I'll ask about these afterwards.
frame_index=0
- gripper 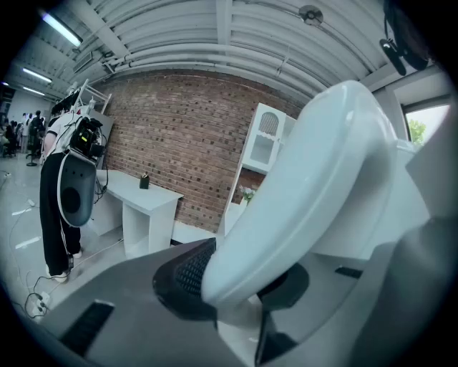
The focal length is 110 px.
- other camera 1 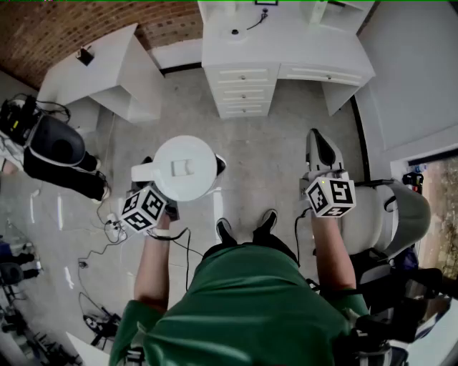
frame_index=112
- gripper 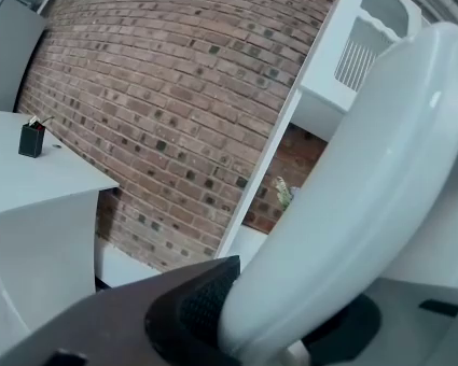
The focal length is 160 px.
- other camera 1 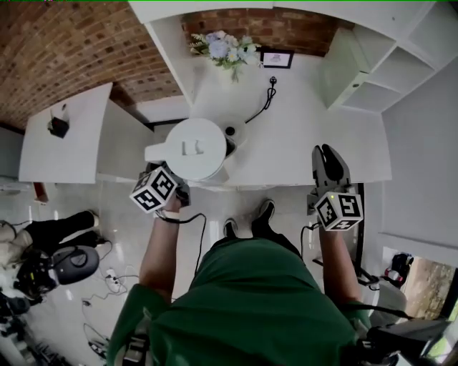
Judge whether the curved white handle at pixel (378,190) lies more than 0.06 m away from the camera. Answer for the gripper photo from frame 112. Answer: no
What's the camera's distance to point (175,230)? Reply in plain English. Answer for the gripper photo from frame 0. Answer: I'd say 1.31 m.
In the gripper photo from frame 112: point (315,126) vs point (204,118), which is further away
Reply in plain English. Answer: Point (204,118) is deeper.
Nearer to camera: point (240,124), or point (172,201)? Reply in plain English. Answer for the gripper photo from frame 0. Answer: Looks like point (172,201).
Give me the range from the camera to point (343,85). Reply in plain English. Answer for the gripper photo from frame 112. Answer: Approximately 0.27 m.
